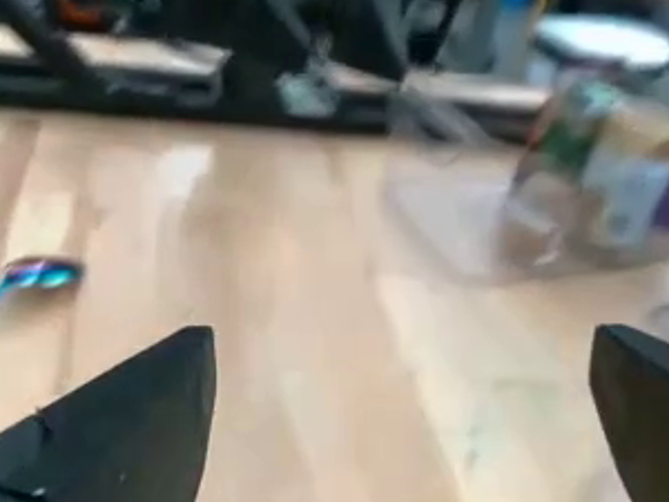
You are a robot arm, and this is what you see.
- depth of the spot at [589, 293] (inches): 21
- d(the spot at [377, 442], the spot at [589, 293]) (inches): 9
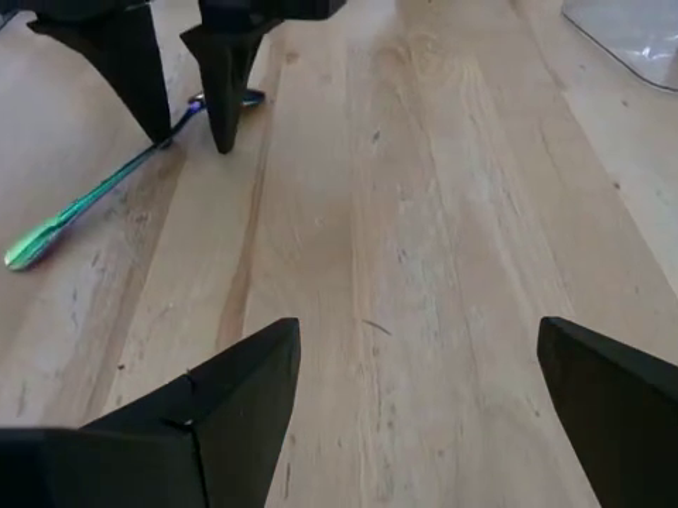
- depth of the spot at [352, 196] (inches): 9
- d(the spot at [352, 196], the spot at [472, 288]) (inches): 3
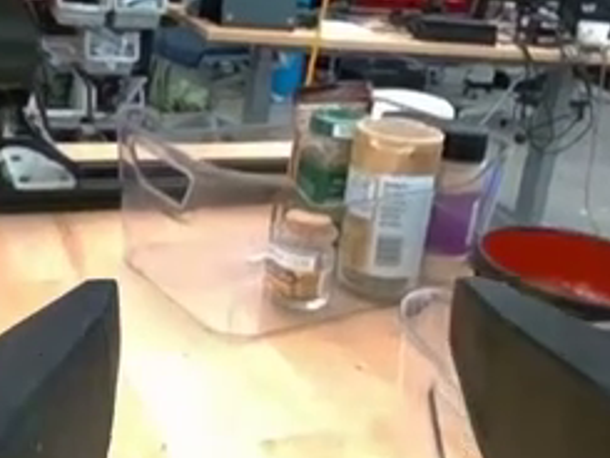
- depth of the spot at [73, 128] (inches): 86
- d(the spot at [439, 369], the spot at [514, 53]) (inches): 95
